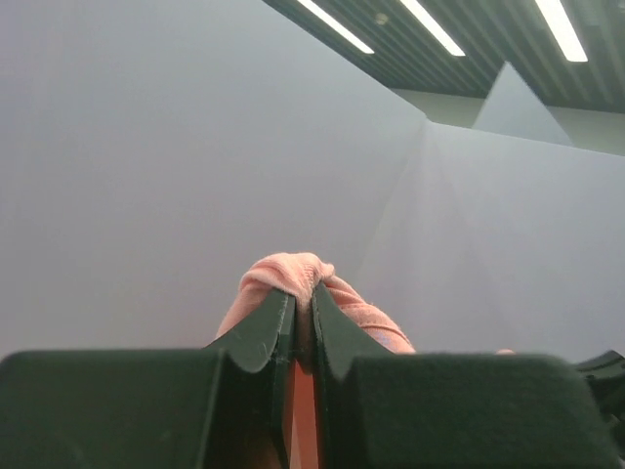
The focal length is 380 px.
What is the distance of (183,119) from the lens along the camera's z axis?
0.699 m

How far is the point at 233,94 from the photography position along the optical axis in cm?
74.1

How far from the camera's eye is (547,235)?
810 millimetres

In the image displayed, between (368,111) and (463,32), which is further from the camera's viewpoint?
(463,32)

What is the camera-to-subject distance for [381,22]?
2947mm

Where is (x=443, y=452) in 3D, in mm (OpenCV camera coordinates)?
(11, 16, 29)

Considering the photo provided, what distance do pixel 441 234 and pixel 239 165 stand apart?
53.0 cm

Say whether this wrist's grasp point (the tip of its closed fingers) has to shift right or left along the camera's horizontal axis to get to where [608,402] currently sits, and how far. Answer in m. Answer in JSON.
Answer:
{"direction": "right", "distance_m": 0.300}

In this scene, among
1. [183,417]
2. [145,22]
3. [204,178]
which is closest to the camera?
[183,417]

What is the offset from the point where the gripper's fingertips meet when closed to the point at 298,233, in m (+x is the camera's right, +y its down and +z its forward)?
(-0.015, -0.030, 0.795)

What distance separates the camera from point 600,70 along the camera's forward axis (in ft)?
8.700

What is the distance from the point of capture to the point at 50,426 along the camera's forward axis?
0.031 metres

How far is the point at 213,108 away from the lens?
0.726m

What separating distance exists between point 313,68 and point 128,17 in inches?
14.86

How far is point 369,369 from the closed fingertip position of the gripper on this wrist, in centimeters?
11.6

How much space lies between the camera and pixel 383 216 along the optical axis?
1095 millimetres

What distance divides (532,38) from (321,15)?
5.086 ft

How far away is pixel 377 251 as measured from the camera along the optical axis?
107.9cm

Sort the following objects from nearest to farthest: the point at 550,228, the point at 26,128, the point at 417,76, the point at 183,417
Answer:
the point at 183,417 → the point at 26,128 → the point at 550,228 → the point at 417,76

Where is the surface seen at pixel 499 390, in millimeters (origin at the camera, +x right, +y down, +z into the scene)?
(16, 13, 32)

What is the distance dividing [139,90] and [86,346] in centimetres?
48.5

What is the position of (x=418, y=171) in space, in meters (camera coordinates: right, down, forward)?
(0.313, -0.183, 1.055)

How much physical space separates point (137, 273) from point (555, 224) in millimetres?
865

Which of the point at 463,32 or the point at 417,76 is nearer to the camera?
the point at 463,32

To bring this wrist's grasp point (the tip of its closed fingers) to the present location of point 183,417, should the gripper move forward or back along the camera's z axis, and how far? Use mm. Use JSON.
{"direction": "back", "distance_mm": 113}

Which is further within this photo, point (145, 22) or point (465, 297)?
point (465, 297)

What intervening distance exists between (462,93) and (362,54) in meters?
1.004
